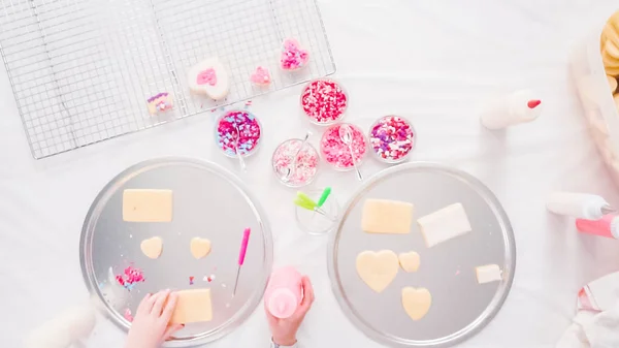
1. 300 cm: is the small bowl of red sprinkles near x=392, y=138 farther than that from the camera?
A. Yes
B. No
B
2. distance from camera to the pink squeeze bottle near x=284, y=292?
A. 81 cm
B. 135 cm
B
3. What's the z-distance of the white squeeze bottle near x=579, y=206 from the camera?
A. 74 cm
B. 139 cm
C. 260 cm
D. 486 cm
B
4. Work out how far the square sugar cookie near x=387, y=217 is from the camera's viewpoint.
A. 15 cm
B. 32 cm
C. 68 cm
D. 145 cm
D
